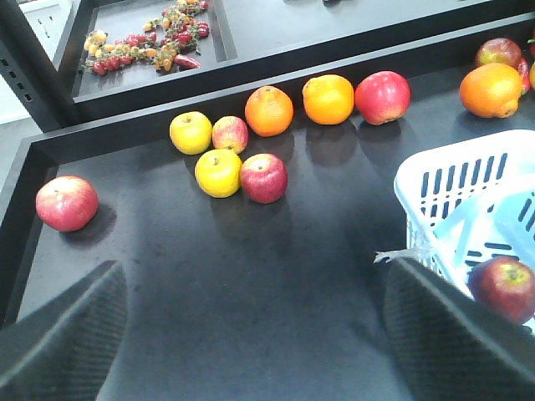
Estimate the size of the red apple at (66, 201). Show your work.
Real size ~ 9.0 cm
Edges: (47, 183), (87, 222)
Apparent size = sqrt((87 - 47)**2 + (222 - 183)**2) = 56 px
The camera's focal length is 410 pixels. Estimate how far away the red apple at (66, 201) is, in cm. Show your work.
Depth = focal length * real size / apparent size = 410 * 9.0 / 56 = 65.9 cm
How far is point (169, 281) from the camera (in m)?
0.61
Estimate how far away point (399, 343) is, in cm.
11.1
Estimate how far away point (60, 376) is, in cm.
8.1
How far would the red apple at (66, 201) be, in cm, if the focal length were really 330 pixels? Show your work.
Depth = focal length * real size / apparent size = 330 * 9.0 / 56 = 53.0 cm
